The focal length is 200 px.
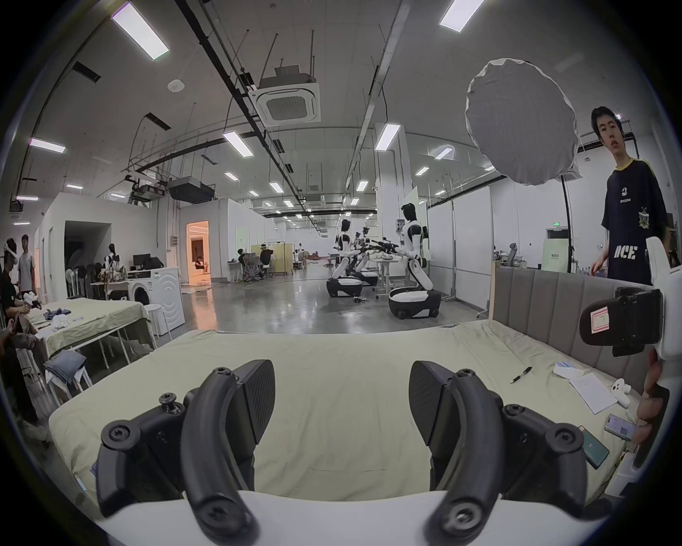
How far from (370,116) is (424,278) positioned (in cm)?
405.0

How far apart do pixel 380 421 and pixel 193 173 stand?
9.038 metres

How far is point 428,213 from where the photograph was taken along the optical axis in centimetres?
409.1

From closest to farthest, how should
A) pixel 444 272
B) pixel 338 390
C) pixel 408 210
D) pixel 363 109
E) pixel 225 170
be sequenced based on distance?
pixel 338 390 → pixel 408 210 → pixel 444 272 → pixel 363 109 → pixel 225 170

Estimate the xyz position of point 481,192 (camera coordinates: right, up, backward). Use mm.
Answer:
(1996, 1165, -2266)

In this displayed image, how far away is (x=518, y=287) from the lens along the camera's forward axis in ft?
2.718

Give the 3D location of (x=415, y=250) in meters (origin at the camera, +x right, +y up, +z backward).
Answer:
(0.946, 0.298, -2.457)

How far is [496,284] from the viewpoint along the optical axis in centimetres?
103.2

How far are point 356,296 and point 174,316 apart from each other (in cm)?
317.9

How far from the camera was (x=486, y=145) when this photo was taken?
0.968 meters

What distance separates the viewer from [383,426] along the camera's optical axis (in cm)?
41.9

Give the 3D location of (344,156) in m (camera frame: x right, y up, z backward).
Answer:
(0.110, 4.759, -7.326)

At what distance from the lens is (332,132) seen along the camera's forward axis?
5.854m

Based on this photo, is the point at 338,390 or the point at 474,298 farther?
the point at 474,298

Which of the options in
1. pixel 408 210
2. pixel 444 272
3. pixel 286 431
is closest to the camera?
pixel 286 431

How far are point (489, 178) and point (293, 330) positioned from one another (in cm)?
988.6

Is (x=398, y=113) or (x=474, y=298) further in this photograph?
(x=398, y=113)

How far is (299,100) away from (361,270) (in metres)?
4.275

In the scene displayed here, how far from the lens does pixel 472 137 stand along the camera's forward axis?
101.5 centimetres

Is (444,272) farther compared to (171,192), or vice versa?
(171,192)

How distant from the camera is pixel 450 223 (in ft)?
10.687

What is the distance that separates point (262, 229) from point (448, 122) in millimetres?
8023

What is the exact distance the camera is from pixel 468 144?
5799mm
